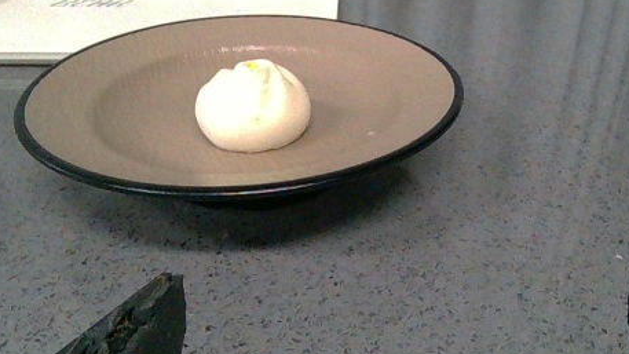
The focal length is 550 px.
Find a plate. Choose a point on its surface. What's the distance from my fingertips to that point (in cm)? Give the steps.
Where the fingertips would meet: pixel (391, 291), depth ~ 10.0 cm
Plate: pixel (108, 119), depth ~ 28.1 cm
Forward = object depth - fingertip depth = 28.1 - 10.0 = 18.1 cm
Right of the fingertips ~ -13.2 cm
Down from the fingertips ~ -4.7 cm
Total distance = sqrt(forward**2 + right**2 + down**2) = sqrt(18.1**2 + (-13.2)**2 + (-4.7)**2) = 22.9 cm
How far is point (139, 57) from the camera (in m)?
0.33
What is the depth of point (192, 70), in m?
0.34
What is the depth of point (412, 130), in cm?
24.7
